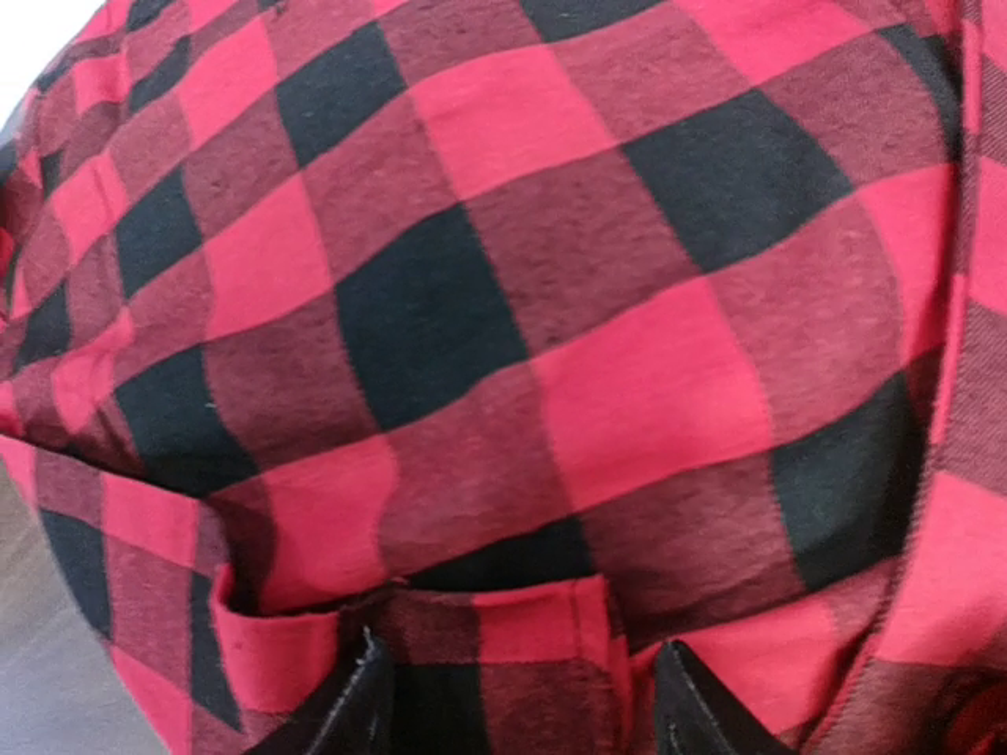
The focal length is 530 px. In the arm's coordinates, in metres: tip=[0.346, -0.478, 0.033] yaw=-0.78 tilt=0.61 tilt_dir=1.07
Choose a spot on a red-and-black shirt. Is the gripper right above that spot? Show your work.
Red-and-black shirt: pixel (472, 313)
Where the gripper would land: (522, 668)
Offset right in the image: about -0.012 m
Offset up in the image: about 0.073 m
Image right, in the arm's axes = (cos(yaw), sin(yaw)) = (cos(-0.78), sin(-0.78)) = (0.711, -0.703)
Image up, in the arm's axes = (-sin(yaw), cos(yaw)) = (0.703, 0.711)
Move = offset right * image right + offset up * image up = -0.012 * (0.711, -0.703) + 0.073 * (0.703, 0.711) = (0.043, 0.060) m
Goal = tip + move = (0.346, -0.478) + (0.043, 0.060) = (0.389, -0.418) m
Length of the move = sqrt(0.043^2 + 0.060^2) = 0.074 m
Lined up (within 0.02 m)? 0.074 >= 0.02, so no
